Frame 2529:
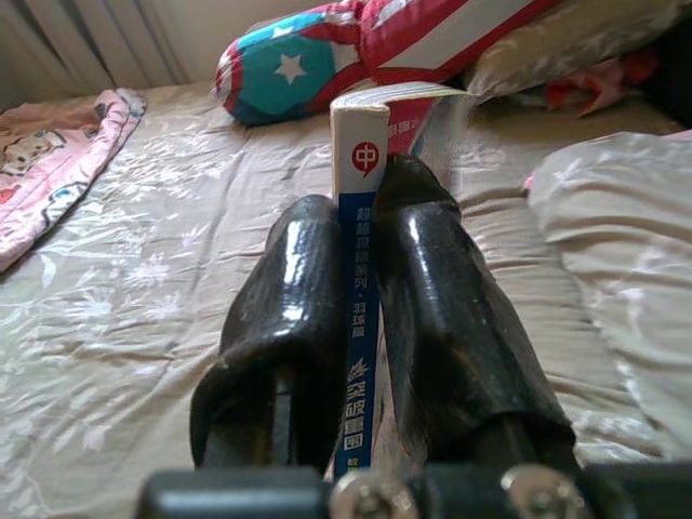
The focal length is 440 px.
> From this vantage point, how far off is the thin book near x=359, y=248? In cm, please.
8.6 cm
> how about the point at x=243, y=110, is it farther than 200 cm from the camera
Nope
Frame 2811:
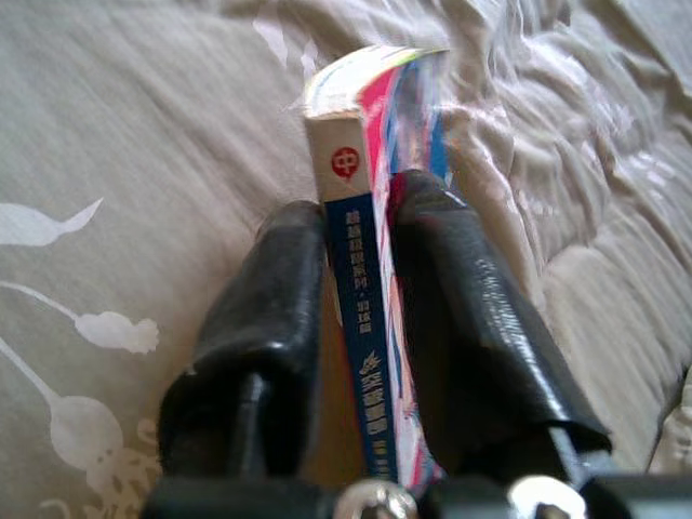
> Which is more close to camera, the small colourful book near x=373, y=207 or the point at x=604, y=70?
The small colourful book near x=373, y=207
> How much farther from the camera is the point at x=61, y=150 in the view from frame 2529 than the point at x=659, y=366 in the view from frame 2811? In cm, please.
81.3 cm
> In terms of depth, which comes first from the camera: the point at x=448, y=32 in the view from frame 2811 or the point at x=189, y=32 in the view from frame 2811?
The point at x=189, y=32 in the view from frame 2811
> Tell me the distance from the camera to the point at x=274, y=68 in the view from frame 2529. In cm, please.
104.5 cm
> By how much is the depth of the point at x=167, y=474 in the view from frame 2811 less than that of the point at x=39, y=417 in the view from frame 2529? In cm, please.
48.7 cm
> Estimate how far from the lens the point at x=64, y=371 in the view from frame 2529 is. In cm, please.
60.3 cm
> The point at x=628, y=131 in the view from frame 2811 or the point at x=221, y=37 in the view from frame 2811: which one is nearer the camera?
The point at x=221, y=37 in the view from frame 2811
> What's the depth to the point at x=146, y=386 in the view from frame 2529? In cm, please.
56.4 cm
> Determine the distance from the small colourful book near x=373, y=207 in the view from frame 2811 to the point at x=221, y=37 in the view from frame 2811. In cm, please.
16.9 cm
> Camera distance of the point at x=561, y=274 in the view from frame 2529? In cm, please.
60.9 cm
